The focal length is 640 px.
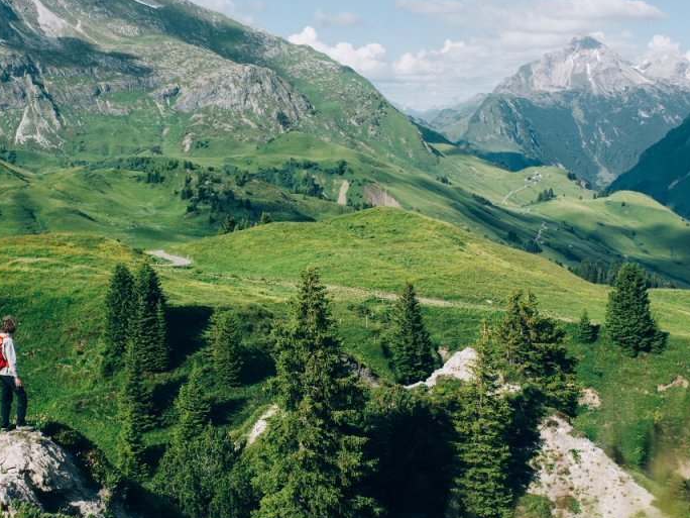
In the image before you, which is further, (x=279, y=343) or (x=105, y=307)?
(x=105, y=307)

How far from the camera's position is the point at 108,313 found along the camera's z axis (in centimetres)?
6470

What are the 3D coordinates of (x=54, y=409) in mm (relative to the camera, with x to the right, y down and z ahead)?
(-27082, 14079, 57708)

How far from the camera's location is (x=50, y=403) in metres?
58.5

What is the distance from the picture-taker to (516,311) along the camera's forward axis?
62735mm

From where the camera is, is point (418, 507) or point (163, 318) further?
point (163, 318)

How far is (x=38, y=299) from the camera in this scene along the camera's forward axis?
232 feet

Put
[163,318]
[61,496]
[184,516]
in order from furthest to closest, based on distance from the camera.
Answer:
1. [163,318]
2. [184,516]
3. [61,496]

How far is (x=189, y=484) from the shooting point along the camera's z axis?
42769 mm

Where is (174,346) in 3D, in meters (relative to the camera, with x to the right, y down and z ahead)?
(-18.22, 9.38, 66.58)

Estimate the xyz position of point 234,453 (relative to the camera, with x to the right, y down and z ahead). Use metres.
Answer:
(-8.29, 14.56, 47.14)

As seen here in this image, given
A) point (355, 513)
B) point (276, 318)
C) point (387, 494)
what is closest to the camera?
point (355, 513)

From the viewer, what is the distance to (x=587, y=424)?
62.6m

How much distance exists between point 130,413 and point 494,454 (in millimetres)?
29606

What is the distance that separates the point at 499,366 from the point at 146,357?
3333cm

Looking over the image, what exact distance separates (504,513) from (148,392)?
31.6 metres

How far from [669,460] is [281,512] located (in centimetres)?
3392

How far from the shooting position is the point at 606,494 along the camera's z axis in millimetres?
48084

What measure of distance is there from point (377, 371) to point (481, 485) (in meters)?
25.0

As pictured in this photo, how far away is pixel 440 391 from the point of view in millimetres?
54401

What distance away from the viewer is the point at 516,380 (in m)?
59.4

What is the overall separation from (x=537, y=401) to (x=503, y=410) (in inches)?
392

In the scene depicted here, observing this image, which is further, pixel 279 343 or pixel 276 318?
pixel 276 318
